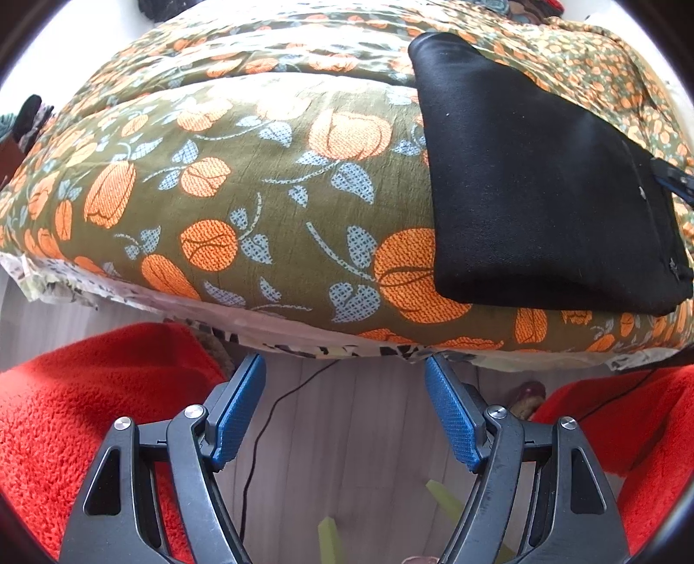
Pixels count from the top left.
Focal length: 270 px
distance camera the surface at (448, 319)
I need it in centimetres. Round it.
It's roughly 12 centimetres from the lens.

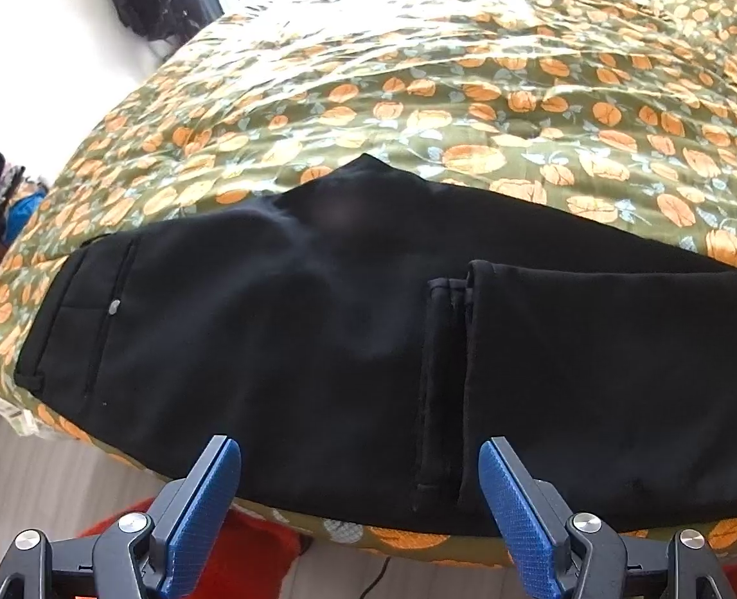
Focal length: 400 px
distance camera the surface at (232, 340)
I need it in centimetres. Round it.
It's roughly 23 centimetres from the lens.

